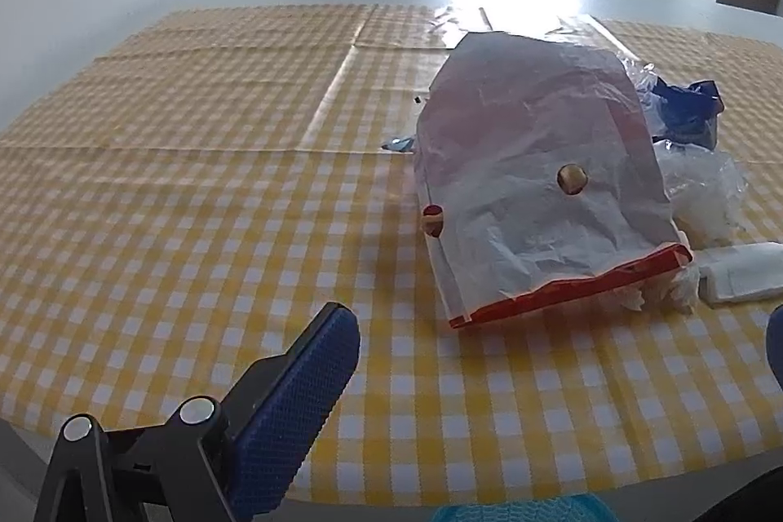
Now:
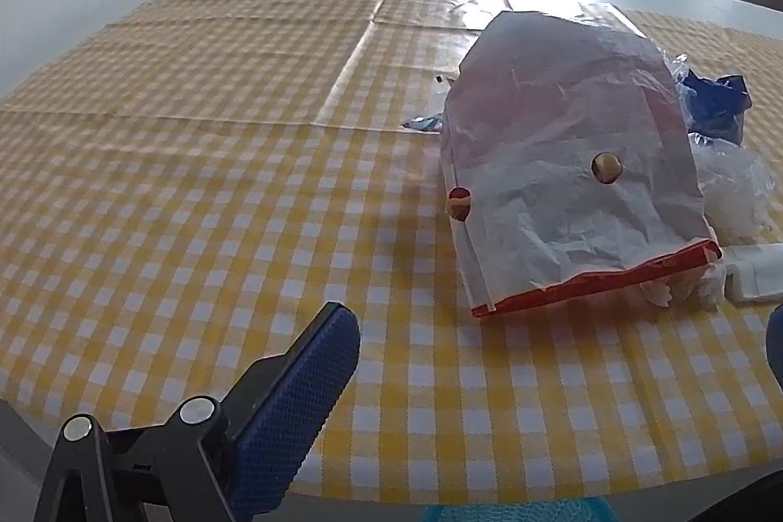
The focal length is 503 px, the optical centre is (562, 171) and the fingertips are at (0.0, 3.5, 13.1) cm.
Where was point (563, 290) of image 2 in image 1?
[535, 299]
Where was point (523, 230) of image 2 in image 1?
[492, 243]
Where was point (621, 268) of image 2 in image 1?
[591, 275]
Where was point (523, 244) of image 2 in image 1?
[493, 256]
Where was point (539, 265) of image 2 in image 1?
[509, 276]
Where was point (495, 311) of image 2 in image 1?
[471, 321]
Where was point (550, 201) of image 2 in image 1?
[519, 213]
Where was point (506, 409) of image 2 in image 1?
[483, 413]
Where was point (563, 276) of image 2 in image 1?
[532, 286]
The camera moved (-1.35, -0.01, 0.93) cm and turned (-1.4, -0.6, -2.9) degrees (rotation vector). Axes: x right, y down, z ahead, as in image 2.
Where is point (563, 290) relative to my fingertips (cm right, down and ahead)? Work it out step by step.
Match in image 1: (535, 299)
Lens distortion: small
With the camera's turn undone = (535, 299) rotated by (1.4, 0.6, 2.9) degrees = (534, 285)
Shift in x = 534 − 563 = -29 px
Pixels from centre = 534 − 562 = -28 px
Depth = (focal length × move right − pixels from centre × move ahead) ÷ shift = (503 × (-1.35) − (-28) × 0.93) ÷ (-29) = (-679.05 − (-26.04)) ÷ (-29) = -653.01 ÷ (-29) = 22.5 cm
Right of the camera ≈ 0.0 cm
Down from the camera ≈ 5.5 cm
From the fingertips = (right, down, depth) − fingertips = (0.0, 5.5, 22.5) − (0.0, 3.5, 13.1) = (0.0, 2.0, 9.4) cm
Is that point where the fingertips would close? no
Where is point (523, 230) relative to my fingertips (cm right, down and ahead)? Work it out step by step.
Match in image 1: (492, 243)
Lens distortion: small
With the camera's turn undone = (492, 243) rotated by (1.4, 0.6, 2.9) degrees = (494, 227)
Shift in x = 494 − 523 = -29 px
Pixels from centre = 494 − 562 = -68 px
Depth = (focal length × move right − pixels from centre × move ahead) ÷ shift = (503 × (-1.35) − (-68) × 0.93) ÷ (-29) = (-679.05 − (-63.24)) ÷ (-29) = -615.81 ÷ (-29) = 21.2 cm
Right of the camera = (x − centre x) × depth ÷ focal length = (523 − 562) × 21.2 ÷ 503 = -1.6 cm
Down from the camera = (y − centre y) × depth ÷ focal length = (230 − 171) × 21.2 ÷ 503 = 2.5 cm
From the fingertips = (right, down, depth) − fingertips = (-1.6, 2.5, 21.2) − (0.0, 3.5, 13.1) = (-1.6, -1.0, 8.1) cm
Is that point where the fingertips would close? no
